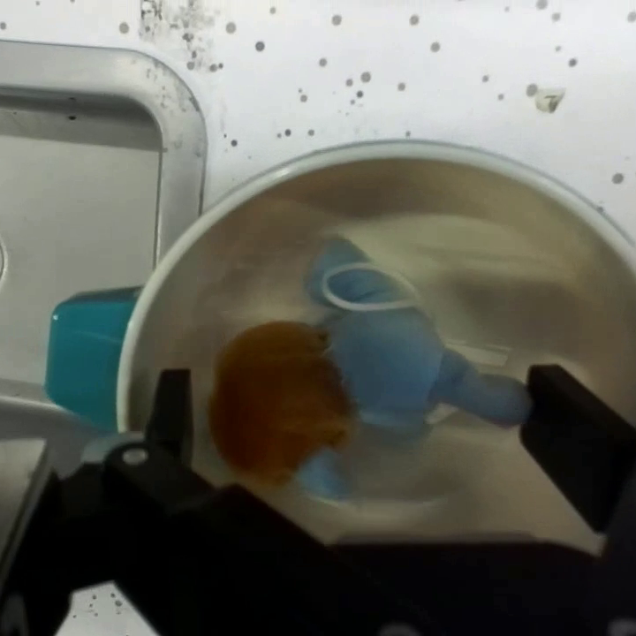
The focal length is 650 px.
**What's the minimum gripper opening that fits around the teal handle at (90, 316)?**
1.8 cm.

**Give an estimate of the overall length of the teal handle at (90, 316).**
3.1 cm.

